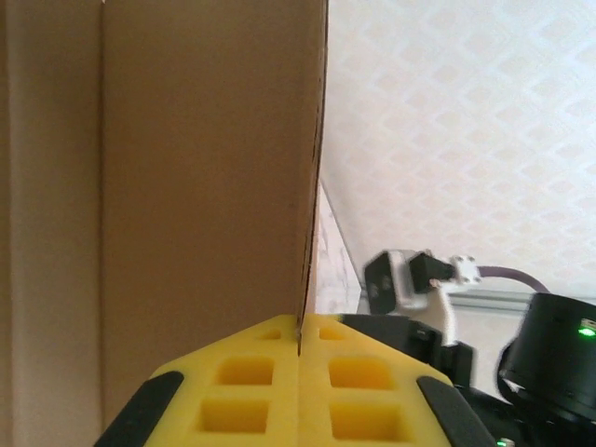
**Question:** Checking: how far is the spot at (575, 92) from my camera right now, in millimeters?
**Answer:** It's 403 mm away.

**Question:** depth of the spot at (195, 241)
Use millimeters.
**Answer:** Maybe 137 mm.

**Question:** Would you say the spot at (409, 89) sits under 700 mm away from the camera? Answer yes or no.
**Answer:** yes

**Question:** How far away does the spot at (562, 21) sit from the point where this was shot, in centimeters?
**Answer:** Maybe 35.8 cm.

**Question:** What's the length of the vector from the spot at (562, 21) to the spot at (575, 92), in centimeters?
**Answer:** Roughly 8.6 cm.

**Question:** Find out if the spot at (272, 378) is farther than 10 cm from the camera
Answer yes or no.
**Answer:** no

